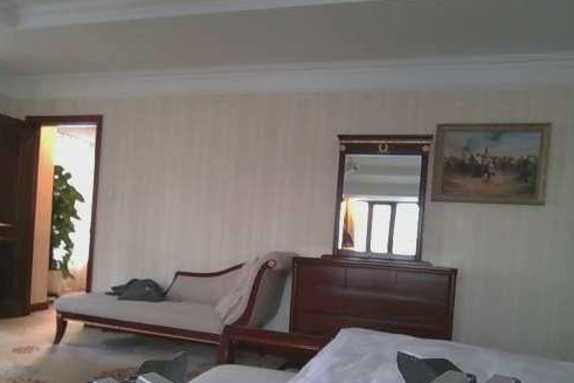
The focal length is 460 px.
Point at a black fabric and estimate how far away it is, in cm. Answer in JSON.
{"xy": [145, 289], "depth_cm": 385.0}
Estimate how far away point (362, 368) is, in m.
1.29
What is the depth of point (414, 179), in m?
3.52
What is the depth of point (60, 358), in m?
3.23
